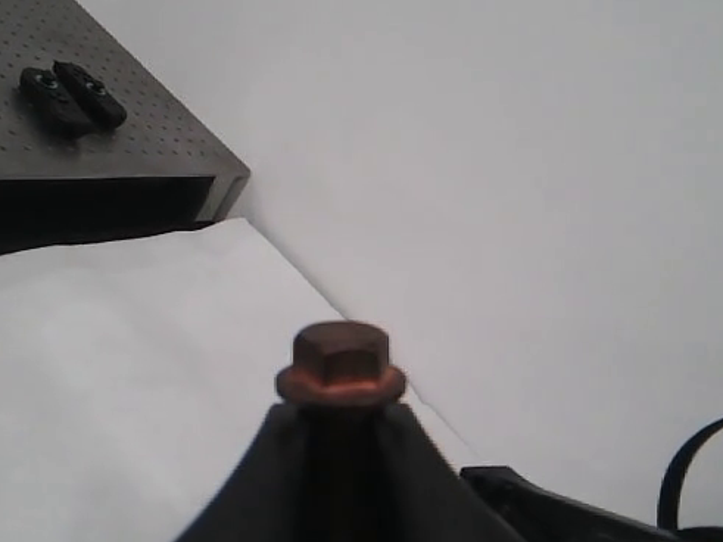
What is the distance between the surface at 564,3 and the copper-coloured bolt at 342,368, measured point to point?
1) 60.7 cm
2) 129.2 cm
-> 1
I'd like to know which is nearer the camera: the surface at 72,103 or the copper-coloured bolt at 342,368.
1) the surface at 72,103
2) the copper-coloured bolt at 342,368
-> 2
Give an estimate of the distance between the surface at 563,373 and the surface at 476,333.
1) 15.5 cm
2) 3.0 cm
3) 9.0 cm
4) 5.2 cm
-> 3
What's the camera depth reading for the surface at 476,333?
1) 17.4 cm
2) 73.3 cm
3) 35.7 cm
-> 2
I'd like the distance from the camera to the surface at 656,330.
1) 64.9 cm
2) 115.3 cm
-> 1
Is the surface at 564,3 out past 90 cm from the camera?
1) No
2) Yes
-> 1
